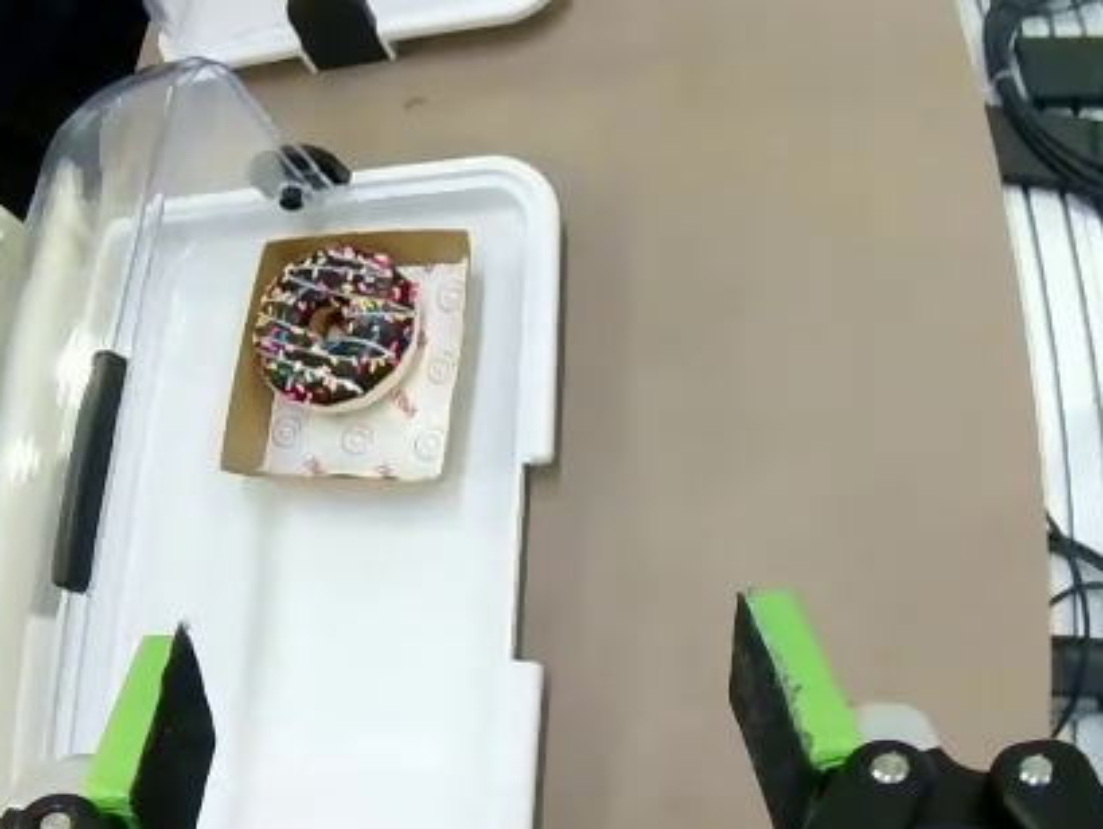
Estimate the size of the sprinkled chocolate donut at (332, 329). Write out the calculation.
Actual size: about 8.9 cm
Opposite edges: (316, 404), (356, 247)
Apparent size = sqrt((356 - 316)^2 + (404 - 247)^2) = 162 px
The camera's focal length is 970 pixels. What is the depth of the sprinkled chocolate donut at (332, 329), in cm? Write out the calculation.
Depth = focal length * actual size / apparent size = 970 * 8.9 / 162 = 53.3 cm
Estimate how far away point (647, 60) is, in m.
0.578
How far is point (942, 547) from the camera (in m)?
0.425
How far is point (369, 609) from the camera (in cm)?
49.1
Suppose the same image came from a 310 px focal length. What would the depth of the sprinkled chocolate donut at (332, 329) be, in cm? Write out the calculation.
Depth = focal length * actual size / apparent size = 310 * 8.9 / 162 = 17.0 cm
